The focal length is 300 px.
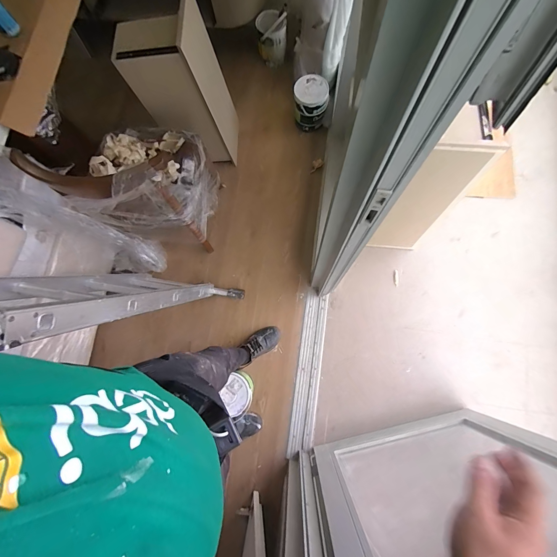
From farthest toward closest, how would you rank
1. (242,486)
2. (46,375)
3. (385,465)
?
(242,486) → (385,465) → (46,375)

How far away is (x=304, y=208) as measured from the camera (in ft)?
5.36

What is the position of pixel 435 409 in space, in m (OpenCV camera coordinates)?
(0.749, 0.626, 1.433)

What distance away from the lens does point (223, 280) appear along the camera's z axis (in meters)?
1.57

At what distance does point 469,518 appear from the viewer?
0.938 feet

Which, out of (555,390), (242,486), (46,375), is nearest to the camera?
(46,375)

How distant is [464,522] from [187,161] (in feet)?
4.24

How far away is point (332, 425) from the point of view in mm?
1466

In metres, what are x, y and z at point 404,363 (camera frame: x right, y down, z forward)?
(0.627, 0.422, 1.492)

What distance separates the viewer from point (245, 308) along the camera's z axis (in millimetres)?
1550

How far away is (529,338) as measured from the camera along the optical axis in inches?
56.17

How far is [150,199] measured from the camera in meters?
1.02

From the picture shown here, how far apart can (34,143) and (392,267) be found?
1.58 metres

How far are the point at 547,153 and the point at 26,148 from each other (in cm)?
251.0

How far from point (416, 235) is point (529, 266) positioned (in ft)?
2.16

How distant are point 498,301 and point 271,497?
1.43m

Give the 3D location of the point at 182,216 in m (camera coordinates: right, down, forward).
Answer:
(-0.366, -0.237, 1.142)

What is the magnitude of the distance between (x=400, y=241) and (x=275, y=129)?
0.96 meters

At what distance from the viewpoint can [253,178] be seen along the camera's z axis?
5.570 feet

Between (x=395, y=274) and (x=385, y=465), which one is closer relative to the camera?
(x=385, y=465)

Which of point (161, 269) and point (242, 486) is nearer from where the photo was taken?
point (242, 486)

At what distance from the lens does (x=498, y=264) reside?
157.4cm
